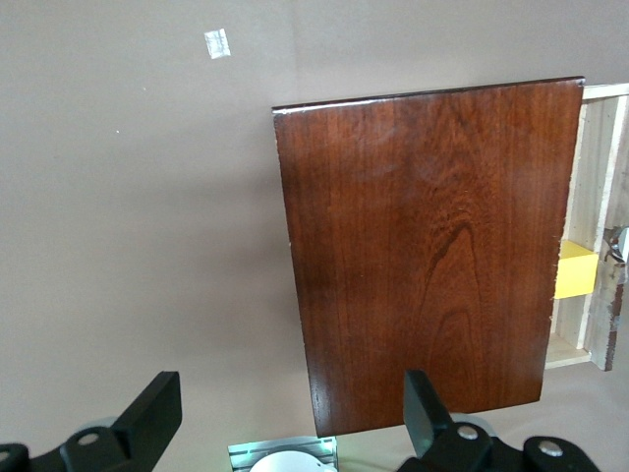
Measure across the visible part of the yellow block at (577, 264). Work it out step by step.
Physical size ≈ 5.6 cm
Endpoints: (573, 295), (580, 246)
Size in the image = √((580 − 573)² + (295 − 246)²) = 49 px
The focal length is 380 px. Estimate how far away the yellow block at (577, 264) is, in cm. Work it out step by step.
Depth = focal length × physical size / size in the image = 380 × 5.6 / 49 = 43.4 cm
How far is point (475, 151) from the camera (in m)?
0.320
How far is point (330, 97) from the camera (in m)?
0.492
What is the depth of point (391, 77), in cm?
49.0
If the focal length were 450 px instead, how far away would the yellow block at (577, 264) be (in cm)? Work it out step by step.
Depth = focal length × physical size / size in the image = 450 × 5.6 / 49 = 51.4 cm
